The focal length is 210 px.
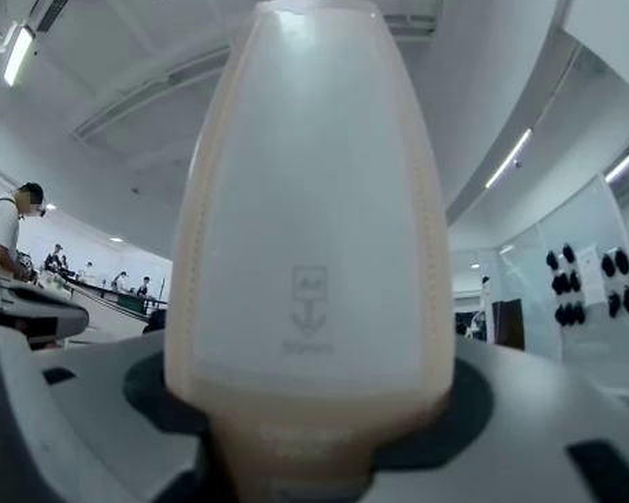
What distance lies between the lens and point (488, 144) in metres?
1.036

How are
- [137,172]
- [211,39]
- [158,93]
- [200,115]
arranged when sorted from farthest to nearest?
[137,172]
[200,115]
[158,93]
[211,39]

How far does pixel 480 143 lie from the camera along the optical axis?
3.677ft

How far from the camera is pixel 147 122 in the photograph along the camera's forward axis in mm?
2244

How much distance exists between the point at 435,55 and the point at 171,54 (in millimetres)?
2649

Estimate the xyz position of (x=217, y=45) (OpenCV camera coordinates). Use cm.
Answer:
(-91.6, -188.9, 123.8)

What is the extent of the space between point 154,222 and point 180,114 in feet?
9.942

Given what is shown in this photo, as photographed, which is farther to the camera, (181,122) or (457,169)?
(181,122)

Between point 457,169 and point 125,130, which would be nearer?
point 457,169

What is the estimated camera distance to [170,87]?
161.4cm

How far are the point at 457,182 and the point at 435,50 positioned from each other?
1304mm

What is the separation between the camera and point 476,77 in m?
0.921

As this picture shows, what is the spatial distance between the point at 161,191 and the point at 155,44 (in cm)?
365.3

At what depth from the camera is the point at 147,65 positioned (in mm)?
1281

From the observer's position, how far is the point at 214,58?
1.403 metres

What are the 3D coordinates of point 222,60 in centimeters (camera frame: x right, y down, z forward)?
(-94.0, -190.7, 144.7)

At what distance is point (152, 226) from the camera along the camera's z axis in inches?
162.93

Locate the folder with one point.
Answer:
[304, 219]
